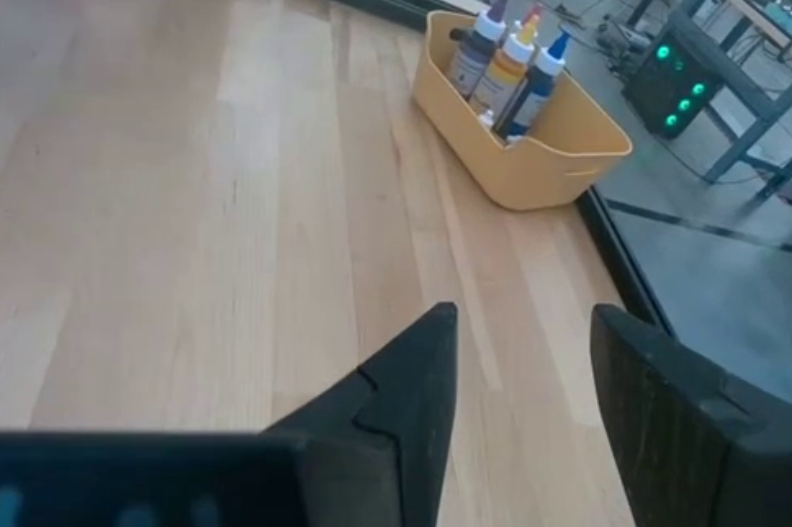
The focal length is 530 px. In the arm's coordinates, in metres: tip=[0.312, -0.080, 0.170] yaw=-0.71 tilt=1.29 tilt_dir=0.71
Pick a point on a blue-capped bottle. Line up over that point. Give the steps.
Blue-capped bottle: at (526, 105)
Going straight down, the gripper lands: below the image
Error right in the image: about 0.094 m
Error up in the image: about 0.421 m
Image right, in the arm's axes = (cos(yaw), sin(yaw)) = (cos(-0.71), sin(-0.71)) = (0.758, -0.652)
Image up, in the arm's axes = (-sin(yaw), cos(yaw)) = (0.652, 0.758)
Move = error right * image right + error up * image up = 0.094 * (0.758, -0.652) + 0.421 * (0.652, 0.758) = (0.346, 0.258) m
Target = tip + move = (0.312, -0.080) + (0.346, 0.258) = (0.658, 0.178) m
Distance to move = sqrt(0.346^2 + 0.258^2) = 0.432 m
Lined up before moving (within 0.02 m)? 0.432 >= 0.02, so no
